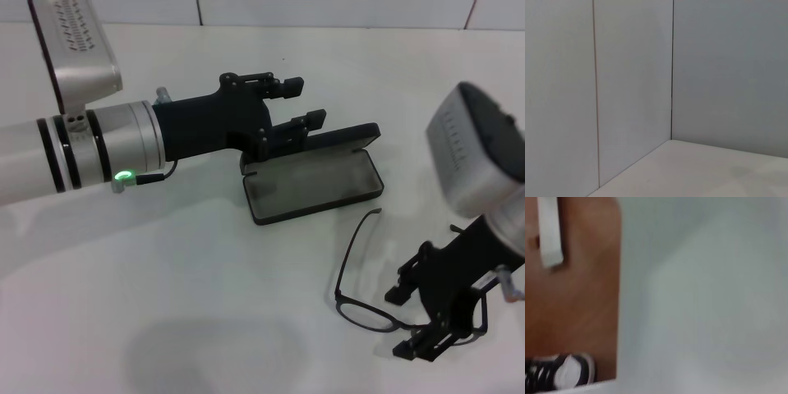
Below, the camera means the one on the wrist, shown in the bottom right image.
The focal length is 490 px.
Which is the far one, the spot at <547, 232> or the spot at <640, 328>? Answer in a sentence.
Given the spot at <547, 232> and the spot at <640, 328>, the farther one from the lens is the spot at <547, 232>.
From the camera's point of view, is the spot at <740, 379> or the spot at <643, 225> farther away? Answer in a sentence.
For the spot at <643, 225> versus the spot at <740, 379>, the deeper object is the spot at <643, 225>.
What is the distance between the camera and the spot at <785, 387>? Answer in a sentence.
From the look of it, the spot at <785, 387> is 26.9 centimeters from the camera.
